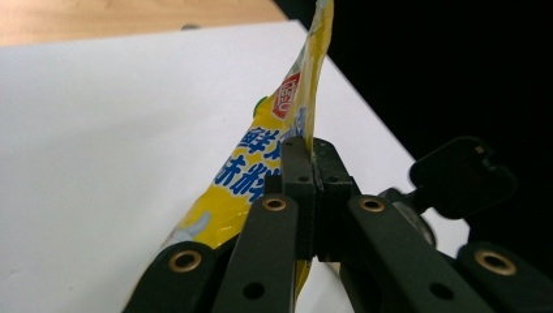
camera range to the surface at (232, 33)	0.403 meters
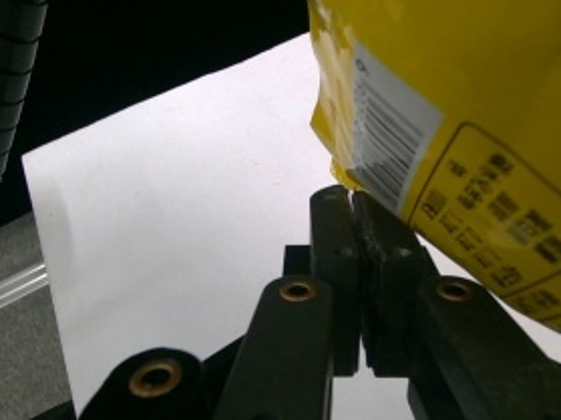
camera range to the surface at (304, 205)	0.289 meters
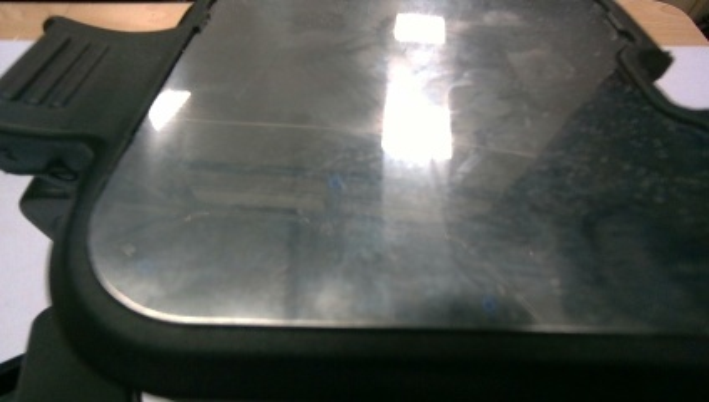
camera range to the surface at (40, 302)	0.130 meters
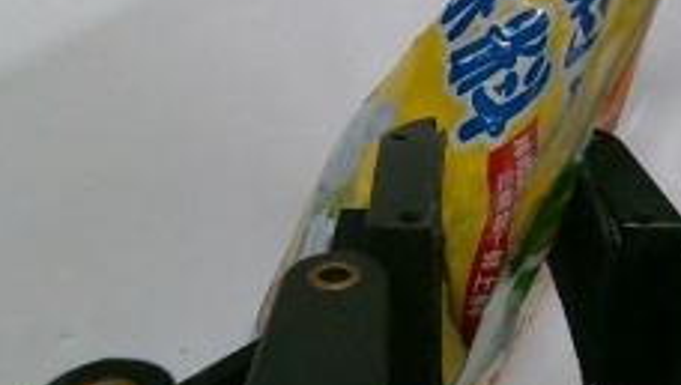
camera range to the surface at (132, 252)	0.202 meters
